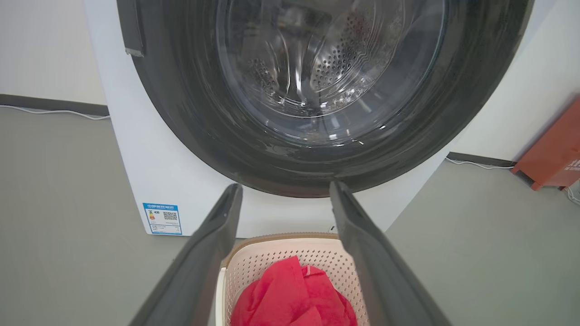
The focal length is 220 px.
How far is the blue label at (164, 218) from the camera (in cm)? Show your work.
Real size ≈ 7.2 cm
Edges: (146, 218), (179, 219)
Apparent size = √((179 − 146)² + (219 − 218)²) = 33 px
Depth = focal length × real size / apparent size = 220 × 7.2 / 33 = 48.0 cm
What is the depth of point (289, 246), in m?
0.47
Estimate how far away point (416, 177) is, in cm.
47.1
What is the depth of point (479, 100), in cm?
32.0
